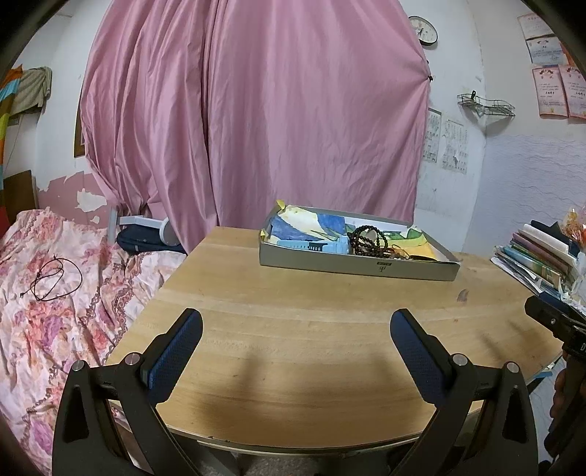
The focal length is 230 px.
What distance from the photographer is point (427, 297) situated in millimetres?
283

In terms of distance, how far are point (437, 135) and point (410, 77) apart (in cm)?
33.4

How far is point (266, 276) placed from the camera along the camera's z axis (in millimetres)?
300

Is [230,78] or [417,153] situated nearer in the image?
[230,78]

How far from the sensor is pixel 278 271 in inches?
12.44

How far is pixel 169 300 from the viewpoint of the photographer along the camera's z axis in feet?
0.741

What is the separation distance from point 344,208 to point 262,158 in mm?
410

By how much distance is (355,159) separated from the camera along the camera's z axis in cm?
85.2

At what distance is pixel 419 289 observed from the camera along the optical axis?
304 millimetres

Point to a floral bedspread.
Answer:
(55, 293)

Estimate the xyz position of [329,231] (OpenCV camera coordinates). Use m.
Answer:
(0.077, -0.033, 0.485)

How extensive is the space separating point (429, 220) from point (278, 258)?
1.039 metres

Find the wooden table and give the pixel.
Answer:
(311, 330)

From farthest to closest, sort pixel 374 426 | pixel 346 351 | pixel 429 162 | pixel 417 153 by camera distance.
1. pixel 429 162
2. pixel 417 153
3. pixel 346 351
4. pixel 374 426

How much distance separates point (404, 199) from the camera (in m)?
0.917

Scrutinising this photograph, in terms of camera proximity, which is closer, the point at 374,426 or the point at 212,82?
the point at 374,426

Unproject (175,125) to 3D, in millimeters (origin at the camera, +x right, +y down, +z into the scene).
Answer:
(-439, -451, 661)

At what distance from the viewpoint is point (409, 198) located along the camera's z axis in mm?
910

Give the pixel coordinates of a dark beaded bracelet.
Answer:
(366,238)

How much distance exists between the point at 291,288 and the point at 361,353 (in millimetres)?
122
